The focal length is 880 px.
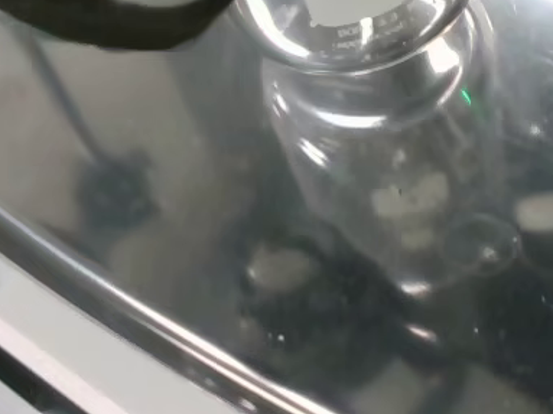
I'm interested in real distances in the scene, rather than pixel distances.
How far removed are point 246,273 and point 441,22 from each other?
0.06 m

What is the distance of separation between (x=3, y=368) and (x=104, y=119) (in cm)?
5.3

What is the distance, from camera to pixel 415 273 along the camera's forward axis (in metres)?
0.15

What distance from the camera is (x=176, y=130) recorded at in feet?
0.57

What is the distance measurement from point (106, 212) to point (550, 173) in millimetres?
82

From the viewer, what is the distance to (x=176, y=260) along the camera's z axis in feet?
0.53

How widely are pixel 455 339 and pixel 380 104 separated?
4.8 cm

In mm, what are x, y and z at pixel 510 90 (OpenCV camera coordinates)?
(43, -21, 159)

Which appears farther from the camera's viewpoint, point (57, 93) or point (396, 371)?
point (57, 93)

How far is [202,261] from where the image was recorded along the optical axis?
0.526ft

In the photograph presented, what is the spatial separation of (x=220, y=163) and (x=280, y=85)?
2.0 cm

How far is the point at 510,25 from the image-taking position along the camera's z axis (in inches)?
6.48

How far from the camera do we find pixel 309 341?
148mm

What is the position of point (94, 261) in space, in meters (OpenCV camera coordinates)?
(-0.034, 0.010, 0.166)

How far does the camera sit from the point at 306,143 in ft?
0.54

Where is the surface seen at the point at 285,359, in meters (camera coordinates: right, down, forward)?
(0.001, 0.026, 0.148)

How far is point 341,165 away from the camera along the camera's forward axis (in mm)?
161

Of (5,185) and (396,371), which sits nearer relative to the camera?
(396,371)

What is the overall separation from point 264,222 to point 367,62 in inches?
1.44

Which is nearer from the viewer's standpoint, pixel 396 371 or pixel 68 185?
pixel 396 371

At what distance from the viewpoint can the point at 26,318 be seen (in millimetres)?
176
